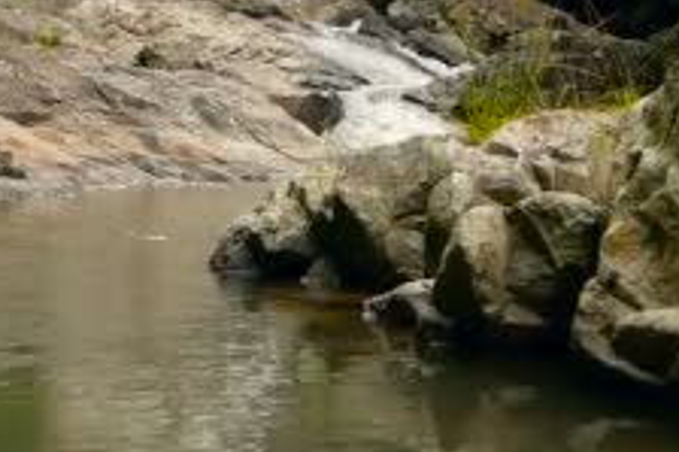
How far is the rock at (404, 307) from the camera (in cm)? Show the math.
Endpoints: (363, 316), (444, 316)
Real size ≈ 38.1 cm
Apparent size = 444 - 363 = 81 px
Focal length ≈ 1450 px
Depth = focal length · real size / apparent size = 1450 · 38.1 / 81 = 682.0 cm
